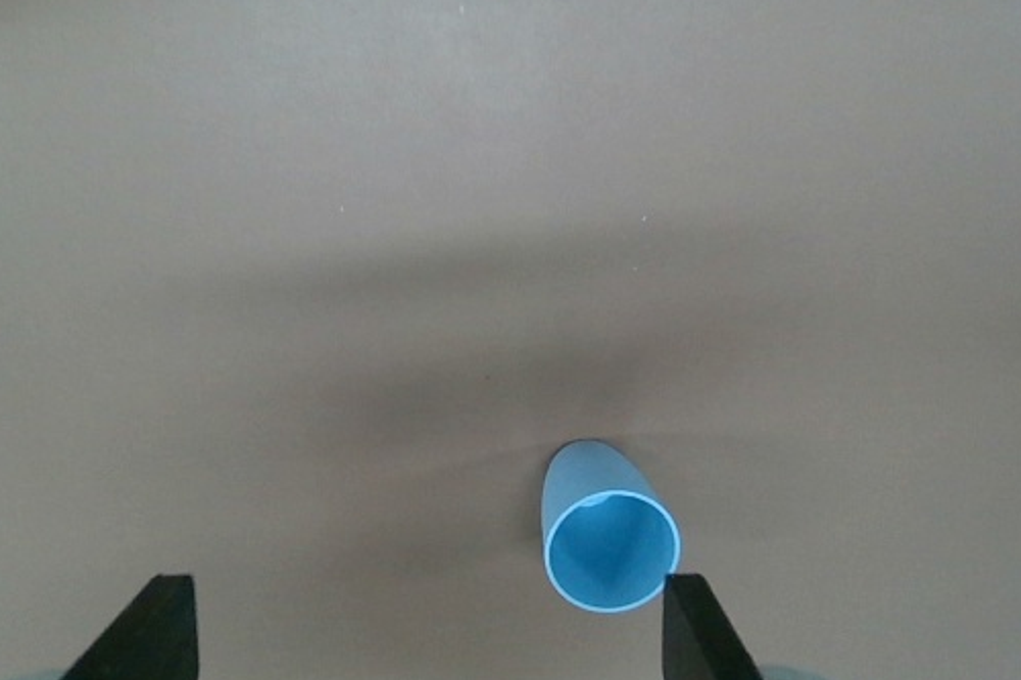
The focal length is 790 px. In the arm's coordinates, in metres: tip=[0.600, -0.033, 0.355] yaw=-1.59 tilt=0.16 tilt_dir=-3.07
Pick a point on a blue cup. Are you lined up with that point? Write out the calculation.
Blue cup: pixel (609, 529)
Where the gripper would land: (457, 254)
Offset right in the picture ≈ 0.098 m
Offset up in the picture ≈ -0.183 m
Picture right, in the arm's axes = (cos(yaw), sin(yaw)) = (cos(-1.59), sin(-1.59)) = (-0.019, -1.000)
Picture up, in the arm's axes = (-sin(yaw), cos(yaw)) = (1.000, -0.019)
Move = offset right × picture right + offset up × picture up = 0.098 × (-0.019, -1.000) + (-0.183) × (1.000, -0.019) = (-0.185, -0.095) m
New position = tip + move = (0.600, -0.033) + (-0.185, -0.095) = (0.415, -0.128) m
Distance to move = √((-0.185)² + (-0.095)²) = 0.208 m
Lined up (within 0.02 m)? 0.208 ≥ 0.02, so no
